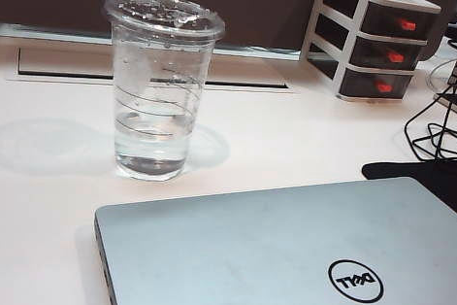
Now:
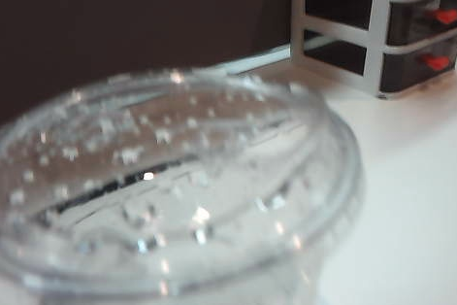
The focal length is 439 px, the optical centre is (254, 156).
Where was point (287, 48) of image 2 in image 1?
[299, 53]
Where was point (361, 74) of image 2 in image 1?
[332, 79]
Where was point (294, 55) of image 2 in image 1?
[300, 58]
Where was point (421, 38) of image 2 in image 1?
[375, 67]
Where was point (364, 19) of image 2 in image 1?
[342, 44]
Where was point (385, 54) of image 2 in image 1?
[346, 69]
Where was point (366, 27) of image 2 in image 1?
[341, 49]
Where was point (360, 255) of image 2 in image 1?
[260, 144]
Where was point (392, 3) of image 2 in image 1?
[357, 36]
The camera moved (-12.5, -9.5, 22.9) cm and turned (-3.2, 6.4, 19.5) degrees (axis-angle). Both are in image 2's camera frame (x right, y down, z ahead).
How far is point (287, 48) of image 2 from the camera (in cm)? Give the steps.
In image 1: (299, 53)
Lens distortion: small
Without the rotation = (299, 53) rotated by (3.2, -6.4, -19.5) degrees = (209, 26)
Parallax in x = 209 - 287 = -78 px
Pixels from centre = 209 - 254 = -45 px
Depth = (focal length · move right - pixels from centre · move ahead) / parallax = (439 · (-12.5) - (-45) · 22.9) / (-78) = (-5487.5 - (-1030.5)) / (-78) = -4457 / (-78) = 57.1 cm
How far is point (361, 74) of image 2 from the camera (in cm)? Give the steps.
In image 1: (332, 79)
Lens distortion: small
Without the rotation = (332, 79) rotated by (3.2, -6.4, -19.5) degrees = (250, 41)
Parallax in x = 250 - 361 = -111 px
Pixels from centre = 250 - 254 = -4 px
Depth = (focal length · move right - pixels from centre · move ahead) / parallax = (439 · (-12.5) - (-4) · 22.9) / (-111) = (-5487.5 - (-91.6)) / (-111) = -5395.9 / (-111) = 48.6 cm
